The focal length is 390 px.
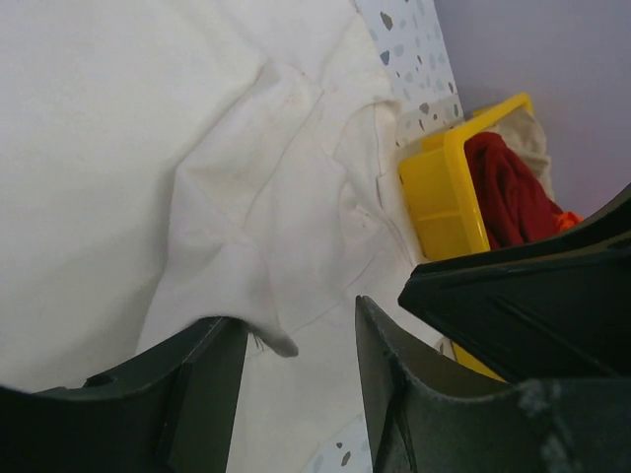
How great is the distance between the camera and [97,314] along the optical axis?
15.3 centimetres

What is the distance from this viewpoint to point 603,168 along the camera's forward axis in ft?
1.471

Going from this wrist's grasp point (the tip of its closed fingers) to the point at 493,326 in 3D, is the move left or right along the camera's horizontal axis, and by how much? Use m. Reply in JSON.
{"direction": "right", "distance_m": 0.075}

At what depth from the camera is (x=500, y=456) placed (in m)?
0.040

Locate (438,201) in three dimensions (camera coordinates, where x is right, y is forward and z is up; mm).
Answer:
(96, 318, 32)

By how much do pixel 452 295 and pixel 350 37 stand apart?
9.12 inches

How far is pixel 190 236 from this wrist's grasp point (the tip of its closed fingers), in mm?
58

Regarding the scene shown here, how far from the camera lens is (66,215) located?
148 millimetres

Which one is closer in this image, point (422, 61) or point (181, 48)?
point (181, 48)

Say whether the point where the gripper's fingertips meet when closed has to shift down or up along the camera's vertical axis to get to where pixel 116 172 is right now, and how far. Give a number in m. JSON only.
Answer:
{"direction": "up", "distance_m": 0.053}

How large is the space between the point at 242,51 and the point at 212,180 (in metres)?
0.082

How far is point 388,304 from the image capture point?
30.7 centimetres

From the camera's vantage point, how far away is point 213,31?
20.6 cm

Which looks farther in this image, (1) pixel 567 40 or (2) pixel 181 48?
(1) pixel 567 40

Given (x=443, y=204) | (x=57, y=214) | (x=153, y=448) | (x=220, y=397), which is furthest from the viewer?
(x=443, y=204)

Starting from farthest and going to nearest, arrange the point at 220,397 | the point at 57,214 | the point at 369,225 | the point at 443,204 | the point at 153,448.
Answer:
the point at 443,204
the point at 369,225
the point at 57,214
the point at 220,397
the point at 153,448

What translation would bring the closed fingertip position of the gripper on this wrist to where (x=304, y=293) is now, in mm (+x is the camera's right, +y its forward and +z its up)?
(-3, 91, -9)

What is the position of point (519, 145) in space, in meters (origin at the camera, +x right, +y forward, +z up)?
(0.237, 0.459, 0.114)

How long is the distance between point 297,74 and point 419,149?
0.165m

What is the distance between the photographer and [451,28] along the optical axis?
1.561ft

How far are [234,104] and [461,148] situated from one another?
0.173 meters

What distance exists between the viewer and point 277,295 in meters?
0.223

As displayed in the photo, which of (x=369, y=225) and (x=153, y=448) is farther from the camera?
(x=369, y=225)

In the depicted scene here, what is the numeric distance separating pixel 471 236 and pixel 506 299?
6.61 inches

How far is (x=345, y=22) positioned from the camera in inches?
11.62

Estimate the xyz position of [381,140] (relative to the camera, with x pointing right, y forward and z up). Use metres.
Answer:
(0.049, 0.318, 0.082)

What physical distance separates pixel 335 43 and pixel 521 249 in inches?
7.86
